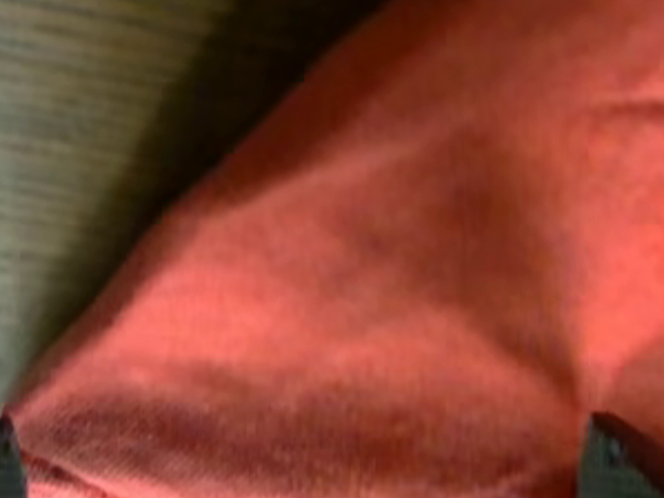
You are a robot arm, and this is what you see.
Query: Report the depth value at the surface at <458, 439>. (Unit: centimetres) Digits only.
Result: 10.0
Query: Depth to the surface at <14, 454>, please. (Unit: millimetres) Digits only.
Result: 93
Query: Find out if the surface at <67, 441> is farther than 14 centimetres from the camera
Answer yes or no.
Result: no
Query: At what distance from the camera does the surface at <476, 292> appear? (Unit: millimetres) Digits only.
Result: 84
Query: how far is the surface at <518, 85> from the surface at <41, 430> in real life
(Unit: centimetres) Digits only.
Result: 7.2
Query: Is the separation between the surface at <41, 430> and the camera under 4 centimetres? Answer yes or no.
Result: no
